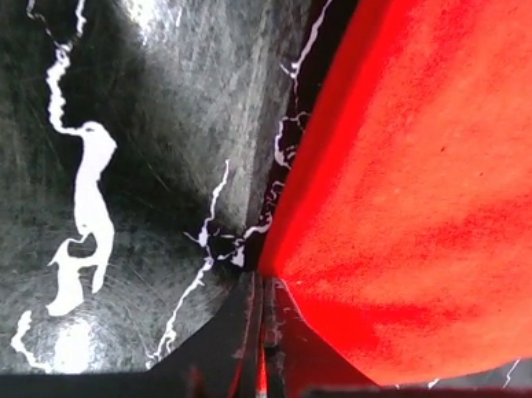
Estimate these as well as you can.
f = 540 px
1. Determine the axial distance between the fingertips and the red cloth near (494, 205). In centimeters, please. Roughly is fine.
3 cm
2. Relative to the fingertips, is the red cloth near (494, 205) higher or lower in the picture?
Higher
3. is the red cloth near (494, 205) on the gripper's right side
Yes
